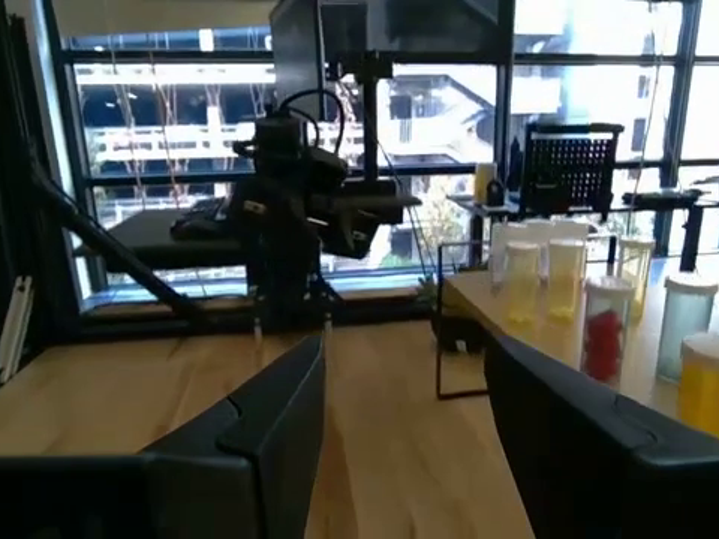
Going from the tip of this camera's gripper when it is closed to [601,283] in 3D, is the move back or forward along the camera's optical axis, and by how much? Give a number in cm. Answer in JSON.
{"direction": "forward", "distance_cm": 16.5}

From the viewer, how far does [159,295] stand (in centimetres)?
72.2

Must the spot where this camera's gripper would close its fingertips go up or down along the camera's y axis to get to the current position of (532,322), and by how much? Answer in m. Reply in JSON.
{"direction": "down", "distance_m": 0.023}

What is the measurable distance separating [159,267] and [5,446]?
24.60 inches

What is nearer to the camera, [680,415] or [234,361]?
[680,415]

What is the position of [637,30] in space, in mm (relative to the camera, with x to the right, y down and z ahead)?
(2052, -1766, 3523)

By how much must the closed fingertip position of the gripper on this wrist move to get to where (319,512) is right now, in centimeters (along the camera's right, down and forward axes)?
(-4.4, 17.7, 28.1)

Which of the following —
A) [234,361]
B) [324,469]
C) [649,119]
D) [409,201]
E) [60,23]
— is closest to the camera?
[324,469]

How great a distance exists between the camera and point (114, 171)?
340.9 cm

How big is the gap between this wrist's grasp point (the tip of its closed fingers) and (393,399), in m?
0.467

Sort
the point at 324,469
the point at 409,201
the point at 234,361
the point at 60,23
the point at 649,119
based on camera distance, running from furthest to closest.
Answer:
the point at 649,119 → the point at 60,23 → the point at 409,201 → the point at 234,361 → the point at 324,469

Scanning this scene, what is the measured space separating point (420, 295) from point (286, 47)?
2.749 ft

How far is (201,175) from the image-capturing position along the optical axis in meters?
3.464

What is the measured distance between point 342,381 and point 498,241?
10.38 inches

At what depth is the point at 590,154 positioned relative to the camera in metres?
2.330

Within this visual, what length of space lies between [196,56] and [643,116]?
331.3 cm

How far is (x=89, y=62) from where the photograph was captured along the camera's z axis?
3.242 m

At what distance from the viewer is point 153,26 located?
3252mm

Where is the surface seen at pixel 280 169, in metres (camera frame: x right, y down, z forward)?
(-0.098, -0.125, 0.613)

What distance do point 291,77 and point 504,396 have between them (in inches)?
51.01

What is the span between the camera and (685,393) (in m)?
0.198

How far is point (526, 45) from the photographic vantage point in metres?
3.477

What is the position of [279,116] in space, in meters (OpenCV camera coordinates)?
(-0.103, -0.197, 0.625)

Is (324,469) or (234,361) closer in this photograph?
(324,469)

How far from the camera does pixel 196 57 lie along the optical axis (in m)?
3.303

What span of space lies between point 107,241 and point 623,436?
0.752 metres

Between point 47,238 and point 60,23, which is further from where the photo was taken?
point 60,23
